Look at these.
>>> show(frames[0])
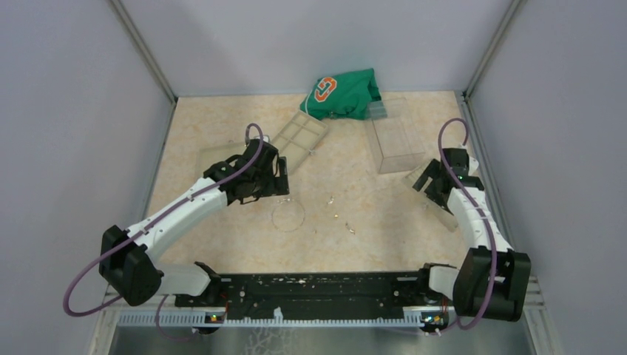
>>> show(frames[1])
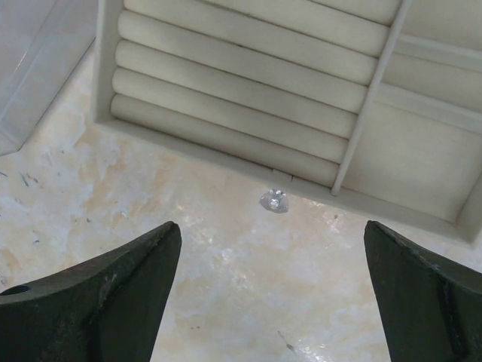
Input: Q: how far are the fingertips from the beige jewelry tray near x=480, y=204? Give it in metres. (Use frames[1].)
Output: 0.122 m.
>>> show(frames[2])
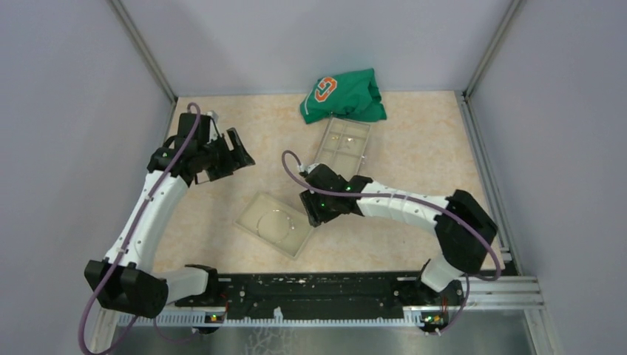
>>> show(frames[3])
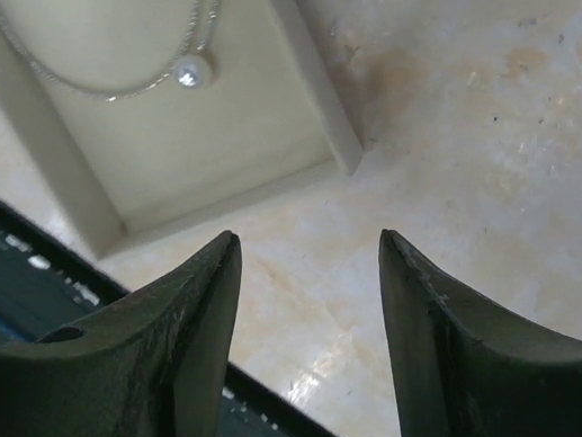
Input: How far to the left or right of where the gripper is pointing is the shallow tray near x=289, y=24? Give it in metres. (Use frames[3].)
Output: 0.008 m left.
